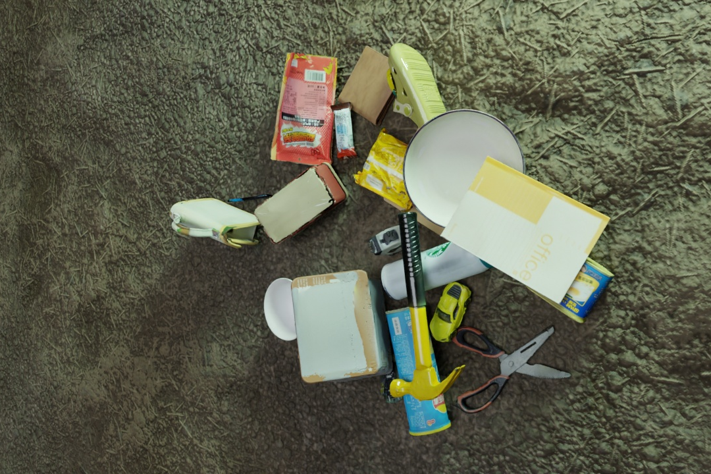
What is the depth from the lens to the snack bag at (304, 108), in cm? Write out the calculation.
Edges: (312, 54), (299, 163)
Actual size across the view ≈ 20.9 cm
Size in pixels = √((312 − 299)² + (163 − 54)²) = 110 px
Focal length ≈ 600 px
Depth = focal length × actual size / size in pixels = 600 × 20.9 / 110 = 114.0 cm
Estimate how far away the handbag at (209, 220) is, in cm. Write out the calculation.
Edges: (170, 210), (256, 229)
Actual size across the view ≈ 17.6 cm
Size in pixels = √((256 − 170)² + (229 − 210)²) = 88 px
Depth = focal length × actual size / size in pixels = 600 × 17.6 / 88 = 120.0 cm
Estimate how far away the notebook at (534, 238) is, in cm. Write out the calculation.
Edges: (466, 192), (585, 262)
Actual size across the view ≈ 20.6 cm
Size in pixels = √((585 − 466)² + (262 − 192)²) = 138 px
Depth = focal length × actual size / size in pixels = 600 × 20.6 / 138 = 89.6 cm
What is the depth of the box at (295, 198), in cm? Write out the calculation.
Edges: (263, 229), (339, 177)
Actual size across the view ≈ 17.3 cm
Size in pixels = √((339 − 263)² + (229 − 177)²) = 92 px
Depth = focal length × actual size / size in pixels = 600 × 17.3 / 92 = 112.8 cm
